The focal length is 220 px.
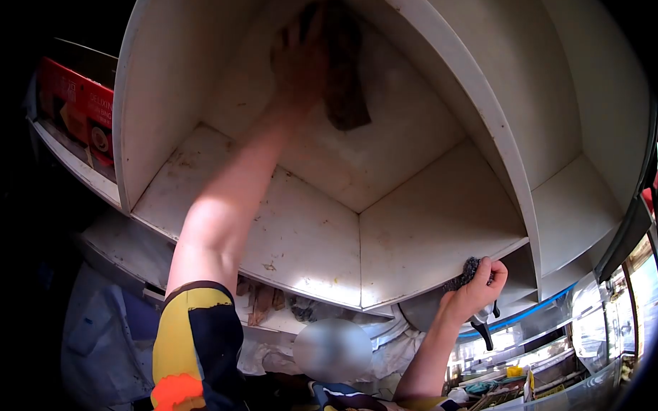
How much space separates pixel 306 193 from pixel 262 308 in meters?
0.394

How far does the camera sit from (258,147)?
0.813 ft

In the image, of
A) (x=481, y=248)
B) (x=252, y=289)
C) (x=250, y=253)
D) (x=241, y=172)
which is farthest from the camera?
(x=252, y=289)

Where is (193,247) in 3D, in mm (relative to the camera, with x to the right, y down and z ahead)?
(-137, 41, 188)

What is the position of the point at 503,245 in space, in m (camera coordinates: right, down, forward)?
(0.255, 0.056, 0.243)

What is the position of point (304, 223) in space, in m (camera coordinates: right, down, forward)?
(-0.052, 0.036, 0.454)

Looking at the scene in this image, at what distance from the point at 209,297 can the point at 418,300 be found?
0.415 m

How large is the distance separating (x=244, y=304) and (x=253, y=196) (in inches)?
19.95

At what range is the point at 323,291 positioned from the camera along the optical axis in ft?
1.282

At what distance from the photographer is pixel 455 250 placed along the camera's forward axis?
1.039 feet

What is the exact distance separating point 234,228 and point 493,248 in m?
0.352

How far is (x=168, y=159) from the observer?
313 mm

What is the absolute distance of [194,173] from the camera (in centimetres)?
33.6

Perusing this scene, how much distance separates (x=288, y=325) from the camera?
2.162ft

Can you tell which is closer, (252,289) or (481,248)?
(481,248)

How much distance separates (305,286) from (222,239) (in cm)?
20.5

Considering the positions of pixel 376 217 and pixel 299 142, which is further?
pixel 376 217

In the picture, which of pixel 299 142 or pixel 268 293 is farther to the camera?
pixel 268 293

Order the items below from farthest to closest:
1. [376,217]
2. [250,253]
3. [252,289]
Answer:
[252,289]
[376,217]
[250,253]

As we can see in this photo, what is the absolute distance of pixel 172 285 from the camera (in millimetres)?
161

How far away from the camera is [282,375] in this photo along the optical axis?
0.341 metres

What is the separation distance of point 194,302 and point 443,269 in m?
0.351

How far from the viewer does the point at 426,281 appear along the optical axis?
33.3 centimetres
